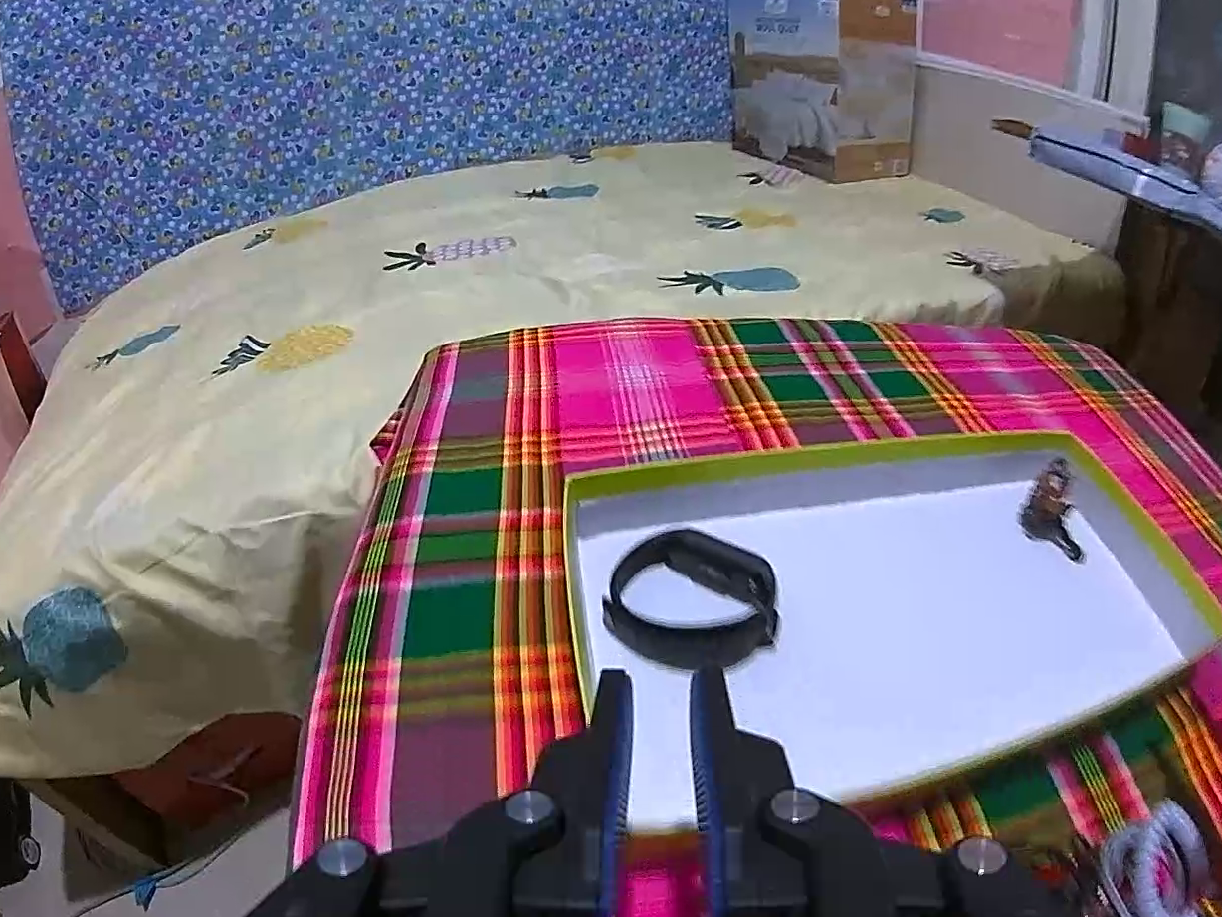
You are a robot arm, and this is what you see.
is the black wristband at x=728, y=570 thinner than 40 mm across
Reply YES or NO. NO
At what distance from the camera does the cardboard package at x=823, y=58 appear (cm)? Approximately 104 cm
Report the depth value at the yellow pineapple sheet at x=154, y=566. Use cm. Approximately 35 cm
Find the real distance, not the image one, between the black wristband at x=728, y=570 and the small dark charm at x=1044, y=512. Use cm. Approximately 17 cm
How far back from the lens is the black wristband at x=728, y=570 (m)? Approximately 0.23 m
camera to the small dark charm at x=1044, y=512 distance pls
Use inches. Approximately 10 in
